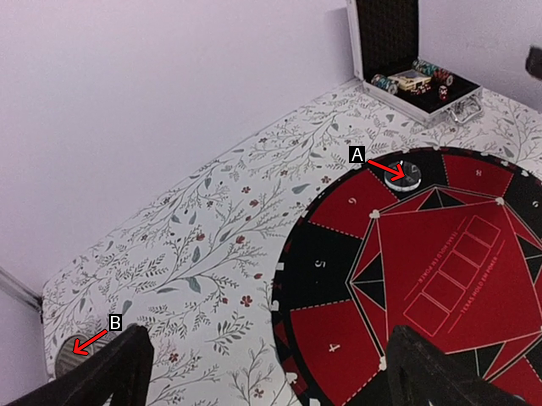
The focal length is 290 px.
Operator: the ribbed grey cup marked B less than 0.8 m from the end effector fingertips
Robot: Yep
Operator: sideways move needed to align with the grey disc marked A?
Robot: 0.209 m right, more or less.
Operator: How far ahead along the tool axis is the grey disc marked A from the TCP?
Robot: Around 0.332 m forward.
